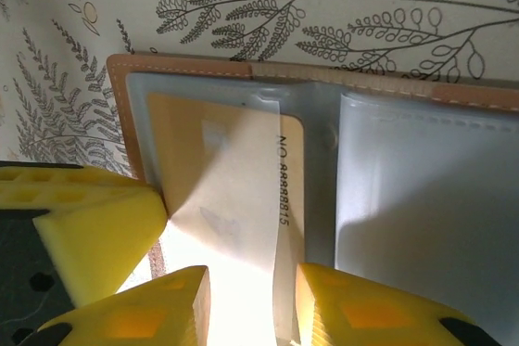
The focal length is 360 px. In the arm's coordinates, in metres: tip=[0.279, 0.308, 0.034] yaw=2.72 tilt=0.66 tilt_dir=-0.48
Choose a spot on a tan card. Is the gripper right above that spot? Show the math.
Tan card: pixel (220, 173)
Going straight down, the gripper lands at: (277, 258)
Offset right in the image: about -0.020 m
Offset up in the image: about 0.022 m
Image right, in the arm's axes = (cos(yaw), sin(yaw)) = (cos(2.72), sin(2.72)) = (-0.912, 0.409)
Image up, in the arm's axes = (-sin(yaw), cos(yaw)) = (-0.409, -0.912)
Move = offset right * image right + offset up * image up = -0.020 * (-0.912, 0.409) + 0.022 * (-0.409, -0.912) = (0.009, -0.028) m
New position = tip + move = (0.279, 0.308) + (0.009, -0.028) = (0.288, 0.280) m
Length of the move = sqrt(0.009^2 + (-0.028)^2) = 0.029 m
Lined up (within 0.02 m)? 0.029 >= 0.02, so no
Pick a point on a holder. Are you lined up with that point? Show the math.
Holder: pixel (432, 200)
Going straight down, the gripper lands at: (277, 258)
Offset right in the image: about 0.034 m
Offset up in the image: about 0.029 m
Image right, in the arm's axes = (cos(yaw), sin(yaw)) = (cos(2.72), sin(2.72)) = (-0.912, 0.409)
Image up, in the arm's axes = (-sin(yaw), cos(yaw)) = (-0.409, -0.912)
Move = offset right * image right + offset up * image up = 0.034 * (-0.912, 0.409) + 0.029 * (-0.409, -0.912) = (-0.043, -0.013) m
New position = tip + move = (0.279, 0.308) + (-0.043, -0.013) = (0.236, 0.295) m
Length of the move = sqrt((-0.043)^2 + (-0.013)^2) = 0.045 m
Lined up (within 0.02 m)? 0.045 >= 0.02, so no
